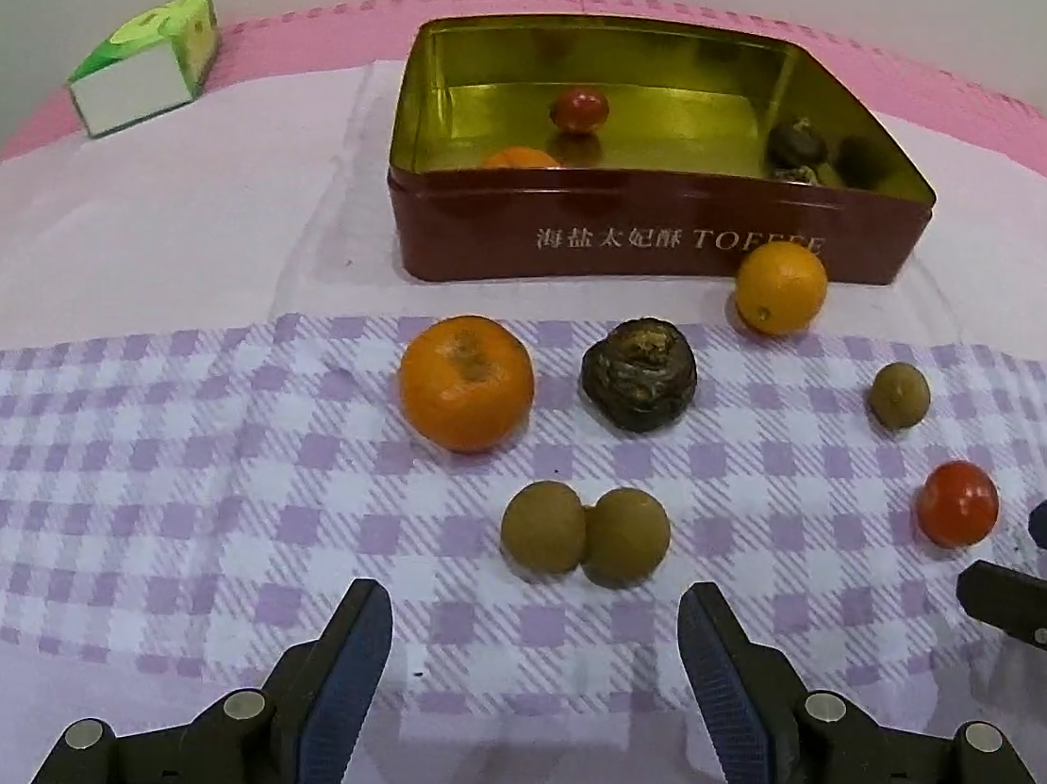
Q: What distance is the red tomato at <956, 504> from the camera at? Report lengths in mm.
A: Maybe 157 millimeters.
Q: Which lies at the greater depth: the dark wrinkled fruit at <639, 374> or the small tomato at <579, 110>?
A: My answer is the small tomato.
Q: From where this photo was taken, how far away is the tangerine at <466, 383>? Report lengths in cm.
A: The camera is 16.3 centimeters from the tangerine at <466, 383>.
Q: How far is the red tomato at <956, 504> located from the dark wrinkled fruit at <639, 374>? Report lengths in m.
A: That's roughly 0.119 meters.
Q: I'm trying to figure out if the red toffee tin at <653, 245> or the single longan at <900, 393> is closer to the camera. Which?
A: It looks like the single longan is nearer.
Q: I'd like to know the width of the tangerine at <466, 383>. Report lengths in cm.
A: About 4.0 centimeters, judging by the image.
